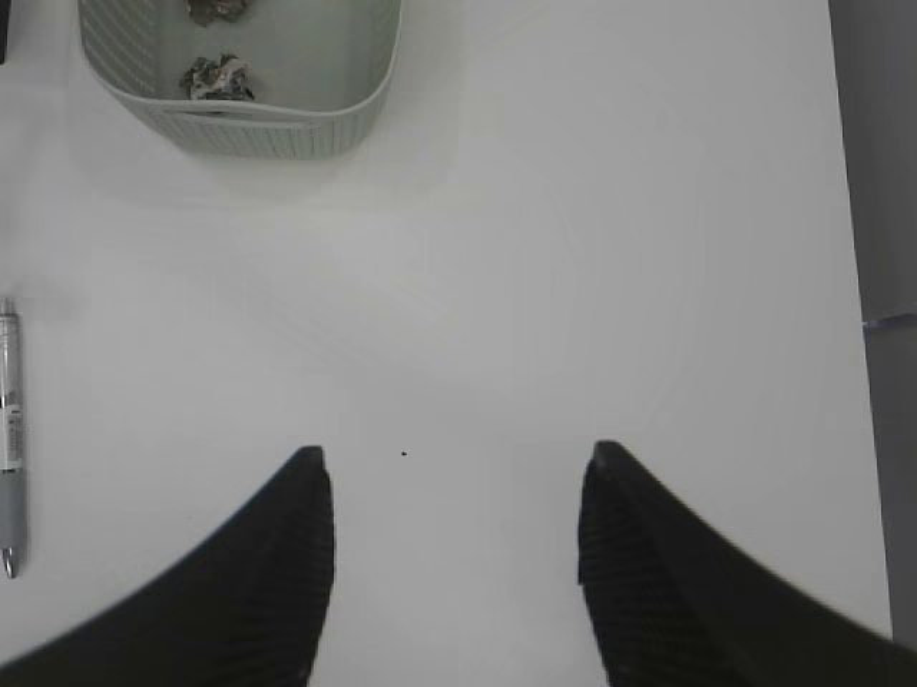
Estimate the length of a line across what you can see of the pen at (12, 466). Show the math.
True size ≈ 14.7 cm
Edges: (12, 305), (12, 577)
Apparent size = 577 − 305 = 272 px
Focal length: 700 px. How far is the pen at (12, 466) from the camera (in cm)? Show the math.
Distance = focal length × true size / apparent size = 700 × 14.7 / 272 = 37.8 cm
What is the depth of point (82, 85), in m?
0.420
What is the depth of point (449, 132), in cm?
44.5
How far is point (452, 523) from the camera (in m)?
0.410
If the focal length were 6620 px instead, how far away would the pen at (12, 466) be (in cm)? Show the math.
Distance = focal length × true size / apparent size = 6620 × 14.7 / 272 = 357.8 cm
